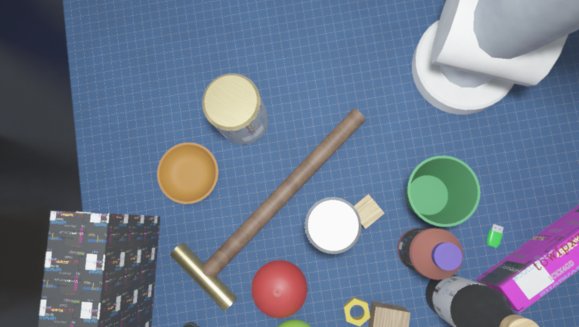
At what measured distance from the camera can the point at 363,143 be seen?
0.655 meters

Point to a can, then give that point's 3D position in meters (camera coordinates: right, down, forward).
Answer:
[236, 109], at (-0.066, -0.068, 0.559)

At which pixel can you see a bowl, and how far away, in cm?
[187, 173], 65.9 cm

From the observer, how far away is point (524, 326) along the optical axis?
15.43 inches

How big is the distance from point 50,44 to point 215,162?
4.680 ft

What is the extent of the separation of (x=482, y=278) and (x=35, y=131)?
164.5 cm

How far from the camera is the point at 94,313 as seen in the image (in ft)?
1.563

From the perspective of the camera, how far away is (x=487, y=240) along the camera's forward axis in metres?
0.621

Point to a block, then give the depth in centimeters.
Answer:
(388, 324), 57.6 centimeters

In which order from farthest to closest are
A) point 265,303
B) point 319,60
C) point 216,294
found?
point 319,60, point 216,294, point 265,303

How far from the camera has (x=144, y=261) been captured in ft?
1.972

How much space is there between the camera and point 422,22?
67.5cm

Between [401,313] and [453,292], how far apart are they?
0.290ft

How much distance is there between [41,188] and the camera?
5.398ft

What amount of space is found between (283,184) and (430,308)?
0.873 ft

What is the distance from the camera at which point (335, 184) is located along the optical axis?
0.649 meters

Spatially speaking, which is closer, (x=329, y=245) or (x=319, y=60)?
(x=329, y=245)

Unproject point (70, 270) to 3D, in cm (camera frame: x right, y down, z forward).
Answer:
(-23.8, 11.7, 48.4)

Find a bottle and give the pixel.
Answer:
(481, 313)

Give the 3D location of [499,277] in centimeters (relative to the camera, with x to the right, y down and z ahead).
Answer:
(26.7, 14.5, 56.7)

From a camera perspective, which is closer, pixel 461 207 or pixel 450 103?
pixel 461 207
